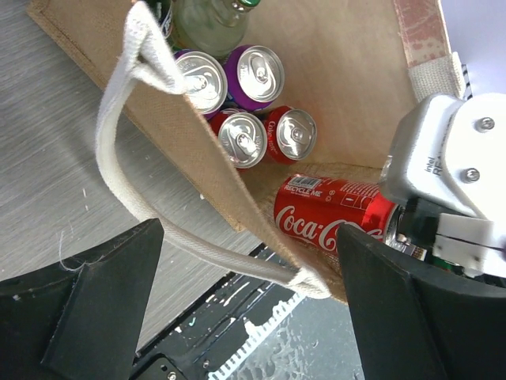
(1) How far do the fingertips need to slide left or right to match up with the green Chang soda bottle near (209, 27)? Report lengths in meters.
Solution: Left 0.035 meters
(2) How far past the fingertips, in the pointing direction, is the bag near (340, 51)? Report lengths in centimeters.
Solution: 20.8 centimeters
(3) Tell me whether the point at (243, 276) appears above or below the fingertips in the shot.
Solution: Below
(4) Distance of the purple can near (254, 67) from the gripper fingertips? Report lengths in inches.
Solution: 7.8 inches
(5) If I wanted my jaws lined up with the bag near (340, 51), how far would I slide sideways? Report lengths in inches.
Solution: Right 3.3 inches
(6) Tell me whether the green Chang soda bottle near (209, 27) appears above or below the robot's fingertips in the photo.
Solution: Above
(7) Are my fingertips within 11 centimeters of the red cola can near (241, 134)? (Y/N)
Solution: N
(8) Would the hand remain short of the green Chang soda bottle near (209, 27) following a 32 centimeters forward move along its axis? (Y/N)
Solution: N
